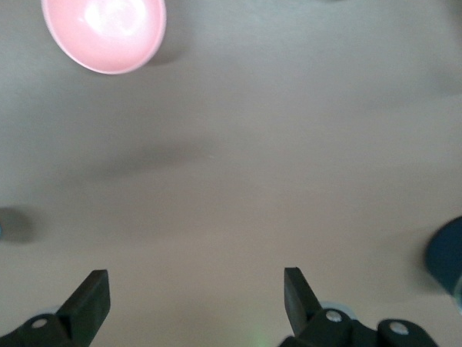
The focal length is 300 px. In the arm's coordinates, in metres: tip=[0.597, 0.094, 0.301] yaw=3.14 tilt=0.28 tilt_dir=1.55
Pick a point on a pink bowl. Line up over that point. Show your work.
Pink bowl: pixel (107, 21)
Going straight down, the gripper lands at: (209, 125)
Gap right in the picture ≈ -0.126 m
Gap up in the picture ≈ 0.141 m
Picture right, in the arm's axes = (cos(yaw), sin(yaw)) = (cos(3.14), sin(3.14)) = (-1.000, 0.002)
Picture up, in the arm's axes = (-sin(yaw), cos(yaw)) = (-0.002, -1.000)
Move = gap right × picture right + gap up × picture up = -0.126 × (-1.000, 0.002) + 0.141 × (-0.002, -1.000) = (0.126, -0.141) m
New position = tip + move = (0.597, 0.094) + (0.126, -0.141) = (0.723, -0.047) m
Distance to move = √(0.126² + (-0.141)²) = 0.189 m
Lined up before moving (within 0.02 m)? 0.189 ≥ 0.02, so no
